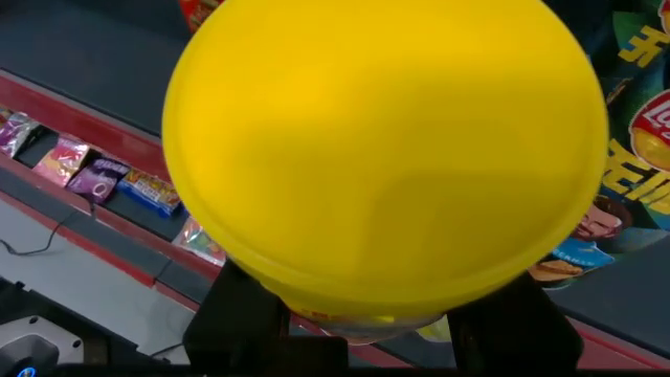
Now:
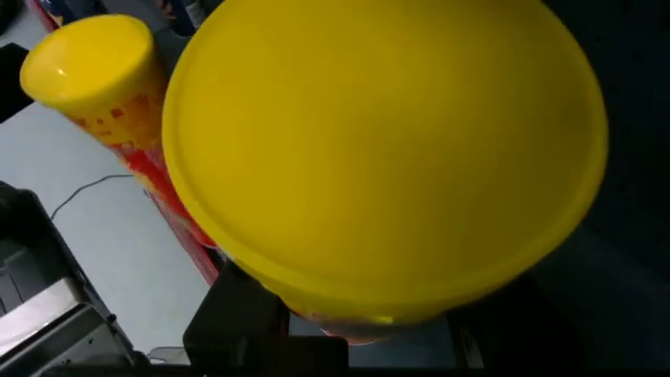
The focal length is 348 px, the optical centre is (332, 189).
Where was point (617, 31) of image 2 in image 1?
out of view
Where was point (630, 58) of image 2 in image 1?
out of view
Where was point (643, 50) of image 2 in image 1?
out of view
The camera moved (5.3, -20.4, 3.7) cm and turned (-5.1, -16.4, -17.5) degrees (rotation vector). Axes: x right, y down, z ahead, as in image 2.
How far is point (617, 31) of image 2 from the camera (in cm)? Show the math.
Same point in image 1: out of view, so can't triangulate
Estimated depth ~ 22.9 cm
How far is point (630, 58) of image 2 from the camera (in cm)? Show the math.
Same point in image 1: out of view, so can't triangulate
Estimated depth ~ 23.1 cm
